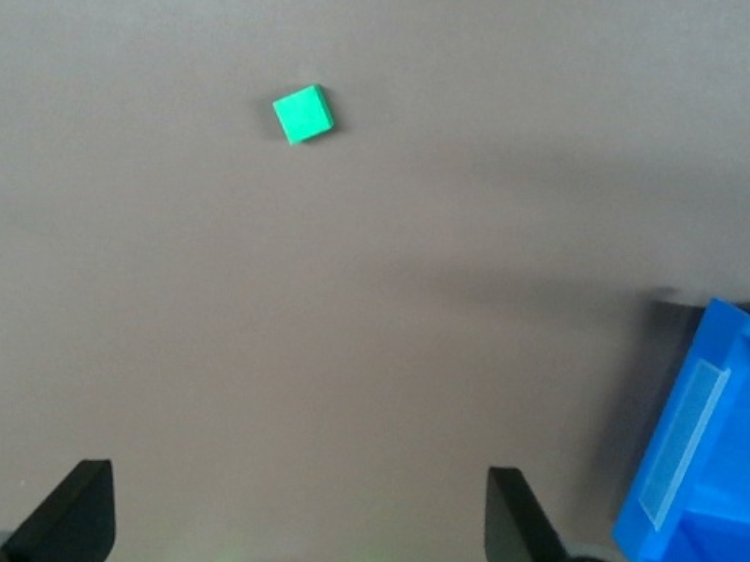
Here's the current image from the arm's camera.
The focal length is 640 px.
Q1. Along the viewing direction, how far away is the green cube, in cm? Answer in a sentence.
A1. The distance from the camera to the green cube is 48 cm.

